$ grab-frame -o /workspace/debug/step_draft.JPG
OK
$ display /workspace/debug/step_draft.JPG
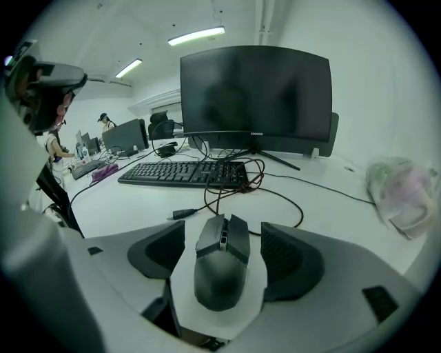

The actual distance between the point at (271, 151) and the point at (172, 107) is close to 452.1 centimetres.
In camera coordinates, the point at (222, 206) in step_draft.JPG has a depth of 21.1 centimetres.
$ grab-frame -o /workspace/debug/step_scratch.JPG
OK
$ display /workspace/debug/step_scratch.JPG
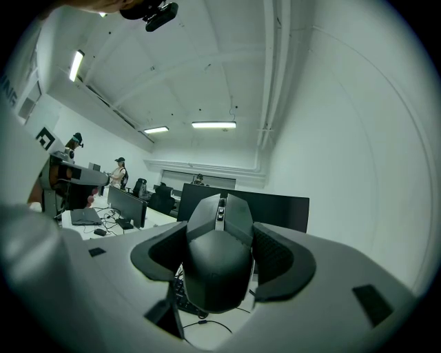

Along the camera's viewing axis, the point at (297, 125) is 127.2 centimetres out.
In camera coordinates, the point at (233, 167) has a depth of 330.4 centimetres.
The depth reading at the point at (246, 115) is 267.5 centimetres.
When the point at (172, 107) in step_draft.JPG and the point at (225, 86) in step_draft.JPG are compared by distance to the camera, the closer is the point at (225, 86) in step_draft.JPG.
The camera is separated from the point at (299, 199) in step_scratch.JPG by 38.9 centimetres.
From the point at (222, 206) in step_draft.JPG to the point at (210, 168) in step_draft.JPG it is 13.9 centimetres.
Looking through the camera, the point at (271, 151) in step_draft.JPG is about 51.4 centimetres away.
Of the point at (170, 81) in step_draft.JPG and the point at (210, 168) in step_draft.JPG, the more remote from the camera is the point at (170, 81) in step_draft.JPG.
